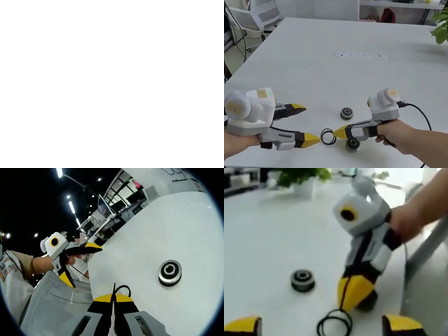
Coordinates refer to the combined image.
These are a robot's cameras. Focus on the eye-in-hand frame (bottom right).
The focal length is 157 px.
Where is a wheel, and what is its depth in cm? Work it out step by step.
Position in the image: (303, 280)
Endpoints: (291, 280), (314, 280)
Size in pixels = 314 - 291 = 23 px
Actual size ≈ 3.9 cm
Distance from the camera = focal length * actual size / size in pixels = 157 * 3.9 / 23 = 26.6 cm
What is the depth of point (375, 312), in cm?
21.9
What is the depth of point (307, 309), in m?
0.225
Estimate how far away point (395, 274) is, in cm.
29.9
